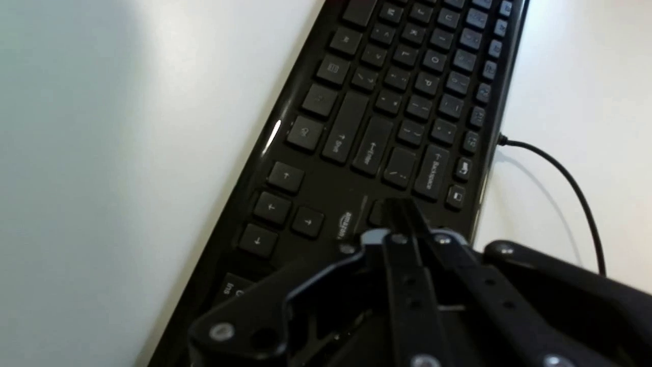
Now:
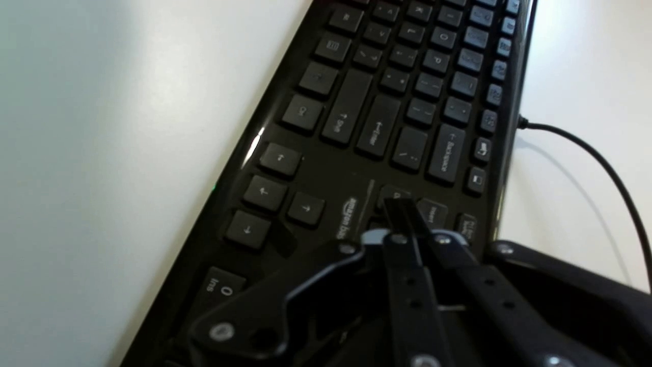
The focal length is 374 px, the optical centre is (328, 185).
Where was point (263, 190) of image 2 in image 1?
[270, 206]
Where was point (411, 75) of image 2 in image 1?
[403, 97]
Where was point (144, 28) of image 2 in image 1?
[159, 47]
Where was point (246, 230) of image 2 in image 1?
[256, 241]
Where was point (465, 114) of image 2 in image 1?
[450, 135]
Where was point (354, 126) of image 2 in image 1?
[351, 145]
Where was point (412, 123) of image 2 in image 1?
[403, 143]
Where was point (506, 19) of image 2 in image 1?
[493, 42]
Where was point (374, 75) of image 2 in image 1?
[370, 97]
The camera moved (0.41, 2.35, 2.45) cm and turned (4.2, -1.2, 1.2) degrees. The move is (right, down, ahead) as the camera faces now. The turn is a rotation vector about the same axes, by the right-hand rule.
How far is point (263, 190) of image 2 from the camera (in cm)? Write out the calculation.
In image 1: (270, 206)
Lens distortion: small
With the camera's turn undone = (270, 206) rotated by (-4.2, 1.2, -1.2) degrees = (278, 235)
Shift in y = 235 − 190 = 45 px
Pixels from centre = 235 − 185 = 50 px
Depth = (focal length × move down − pixels from centre × move ahead) / shift = (374 × 2.35 − 50 × 2.45) / 45 = (878.9 − 122.5) / 45 = 756.4 / 45 = 16.8 cm
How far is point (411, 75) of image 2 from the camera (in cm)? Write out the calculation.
In image 1: (403, 97)
Lens distortion: small
With the camera's turn undone = (403, 97) rotated by (-4.2, 1.2, -1.2) degrees = (408, 124)
Shift in y = 124 − 75 = 49 px
Pixels from centre = 124 − 185 = -61 px
Depth = (focal length × move down − pixels from centre × move ahead) / shift = (374 × 2.35 − (-61) × 2.45) / 49 = (878.9 − (-149.45)) / 49 = 1028.35 / 49 = 21.0 cm
